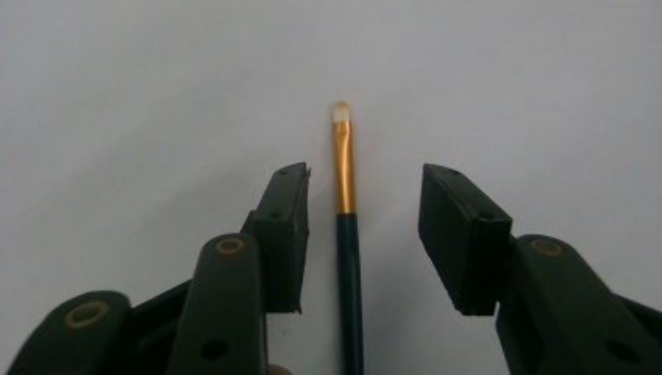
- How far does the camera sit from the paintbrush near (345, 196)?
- 12.6 centimetres.
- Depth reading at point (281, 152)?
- 13.4 centimetres.
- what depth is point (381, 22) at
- 14.4 centimetres.
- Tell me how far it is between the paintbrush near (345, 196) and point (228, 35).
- 8.3 centimetres.
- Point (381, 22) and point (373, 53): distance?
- 1.5 centimetres.
